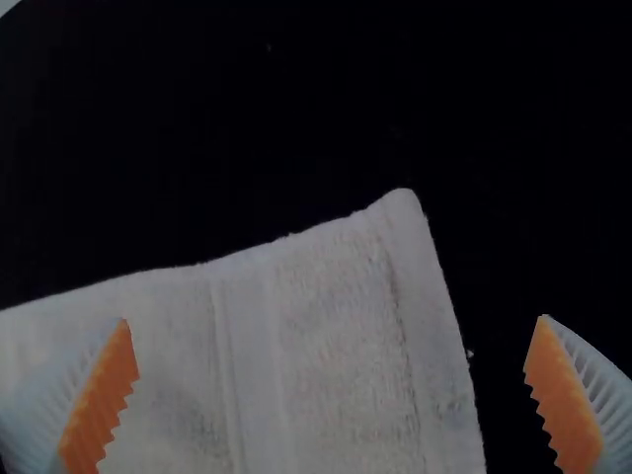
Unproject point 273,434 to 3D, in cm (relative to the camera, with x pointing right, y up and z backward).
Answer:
(-1.8, -6.7, -18.4)

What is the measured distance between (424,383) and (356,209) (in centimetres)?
6.7

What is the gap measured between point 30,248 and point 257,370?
0.16m

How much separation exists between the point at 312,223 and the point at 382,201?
1.08 inches

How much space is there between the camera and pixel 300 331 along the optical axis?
0.630 ft

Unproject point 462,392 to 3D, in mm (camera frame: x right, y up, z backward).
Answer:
(45, -47, -165)

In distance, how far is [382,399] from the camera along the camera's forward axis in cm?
17.4

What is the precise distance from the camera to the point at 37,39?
345 millimetres

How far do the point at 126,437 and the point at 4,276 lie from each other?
13.8 centimetres

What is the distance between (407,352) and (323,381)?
31 millimetres

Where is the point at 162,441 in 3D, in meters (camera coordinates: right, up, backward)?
(-0.065, -0.079, -0.200)

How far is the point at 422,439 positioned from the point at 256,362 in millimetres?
67

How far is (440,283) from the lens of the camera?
0.585ft

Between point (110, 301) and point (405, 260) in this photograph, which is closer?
point (405, 260)

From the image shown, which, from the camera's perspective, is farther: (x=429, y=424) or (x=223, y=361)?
(x=223, y=361)

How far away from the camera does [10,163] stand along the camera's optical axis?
30.1cm

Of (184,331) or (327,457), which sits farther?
(184,331)

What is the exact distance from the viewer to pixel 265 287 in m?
0.20

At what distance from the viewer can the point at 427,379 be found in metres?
0.17

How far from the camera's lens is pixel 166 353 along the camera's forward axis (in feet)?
0.69

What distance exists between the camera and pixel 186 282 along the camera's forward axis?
216mm
